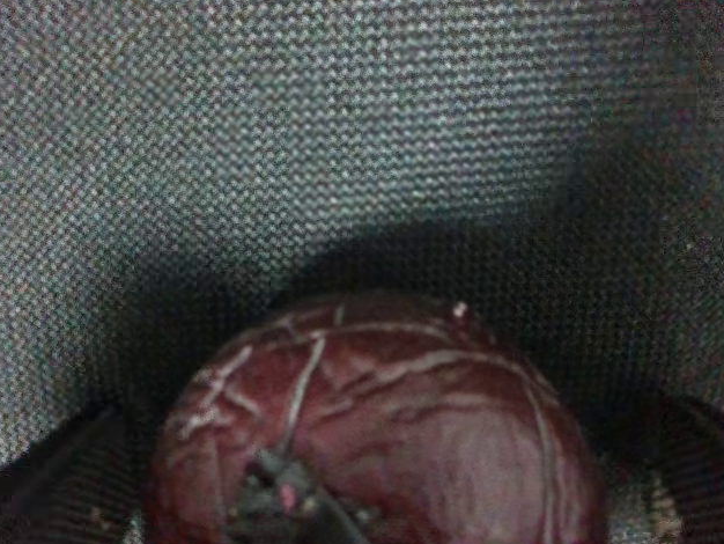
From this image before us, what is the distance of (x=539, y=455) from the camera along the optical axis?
80 mm

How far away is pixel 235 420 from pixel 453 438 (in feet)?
0.083

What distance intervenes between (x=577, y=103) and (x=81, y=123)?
7.4 cm

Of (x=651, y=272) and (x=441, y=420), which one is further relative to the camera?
(x=651, y=272)

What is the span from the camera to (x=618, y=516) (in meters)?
0.130

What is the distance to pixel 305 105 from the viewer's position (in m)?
0.105

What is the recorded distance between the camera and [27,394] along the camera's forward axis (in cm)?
11.8

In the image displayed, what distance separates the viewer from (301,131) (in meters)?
0.106

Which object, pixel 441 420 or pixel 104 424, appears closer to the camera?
pixel 441 420

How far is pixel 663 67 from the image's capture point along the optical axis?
0.346ft

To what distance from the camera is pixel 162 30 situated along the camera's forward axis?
10.1cm

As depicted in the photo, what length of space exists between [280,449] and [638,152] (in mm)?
72

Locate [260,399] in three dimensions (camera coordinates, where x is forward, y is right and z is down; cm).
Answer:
(8.2, -1.2, 1.5)

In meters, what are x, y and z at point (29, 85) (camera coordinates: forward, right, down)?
(0.103, -0.048, -0.027)

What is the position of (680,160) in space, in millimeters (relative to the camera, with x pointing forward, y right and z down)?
(110, 50, -17)

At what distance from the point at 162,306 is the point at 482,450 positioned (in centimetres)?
6.0

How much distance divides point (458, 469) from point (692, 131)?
67 mm

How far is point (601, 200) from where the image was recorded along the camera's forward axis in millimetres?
111

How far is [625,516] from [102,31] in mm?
120

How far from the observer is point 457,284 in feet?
0.376

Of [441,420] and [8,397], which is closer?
[441,420]
